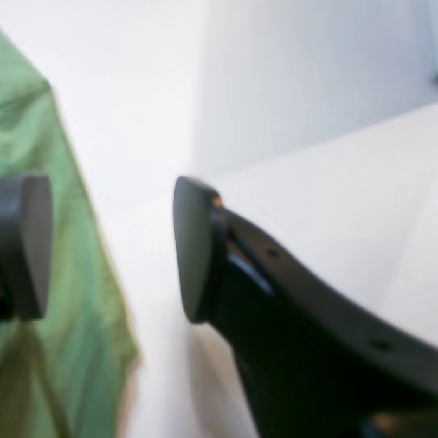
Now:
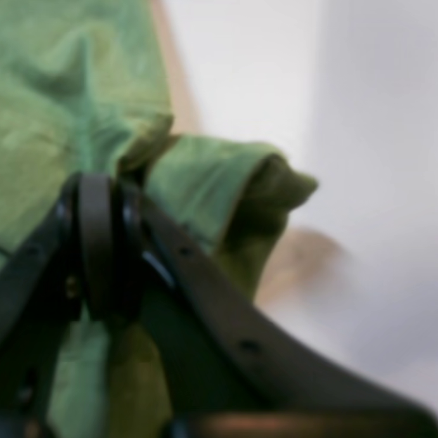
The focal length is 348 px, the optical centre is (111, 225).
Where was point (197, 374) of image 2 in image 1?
on the gripper
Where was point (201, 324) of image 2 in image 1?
on the gripper
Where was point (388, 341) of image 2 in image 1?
out of view
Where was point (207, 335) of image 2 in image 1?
on the gripper
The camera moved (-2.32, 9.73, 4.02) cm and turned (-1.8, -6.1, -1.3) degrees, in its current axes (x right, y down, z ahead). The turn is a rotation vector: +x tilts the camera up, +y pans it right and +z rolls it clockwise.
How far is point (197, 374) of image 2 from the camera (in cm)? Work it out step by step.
Match in image 1: it moves with the camera, so can't triangulate
Depth ≈ 6.8 cm
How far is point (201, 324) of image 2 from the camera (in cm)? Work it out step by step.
Match in image 1: it moves with the camera, so can't triangulate
Depth ≈ 6.3 cm
